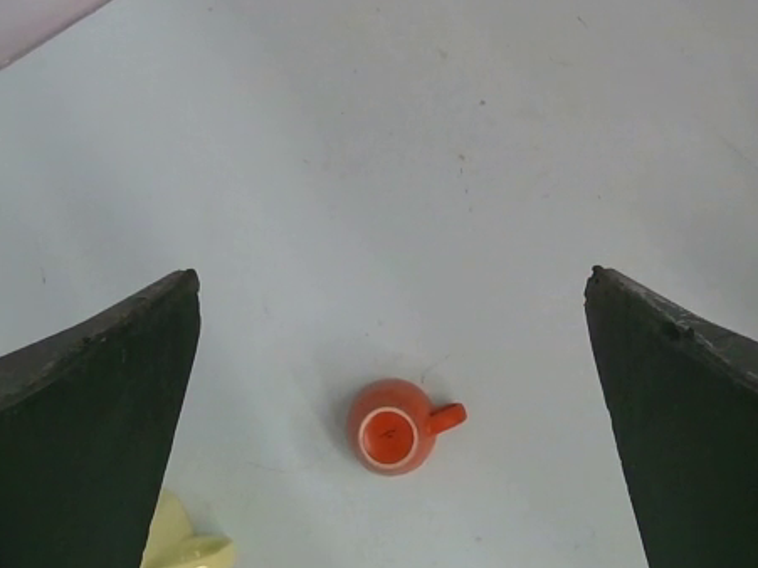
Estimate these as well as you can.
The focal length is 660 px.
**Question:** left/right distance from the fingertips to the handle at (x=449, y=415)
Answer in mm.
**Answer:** 35 mm to the right.

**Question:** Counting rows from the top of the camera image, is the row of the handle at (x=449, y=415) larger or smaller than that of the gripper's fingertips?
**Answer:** Larger.

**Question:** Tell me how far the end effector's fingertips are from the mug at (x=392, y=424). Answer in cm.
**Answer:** ~29.5 cm.

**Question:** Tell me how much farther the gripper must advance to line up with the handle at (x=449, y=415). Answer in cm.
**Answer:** ~9.1 cm.

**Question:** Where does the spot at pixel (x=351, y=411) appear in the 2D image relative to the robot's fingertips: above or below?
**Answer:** Below.

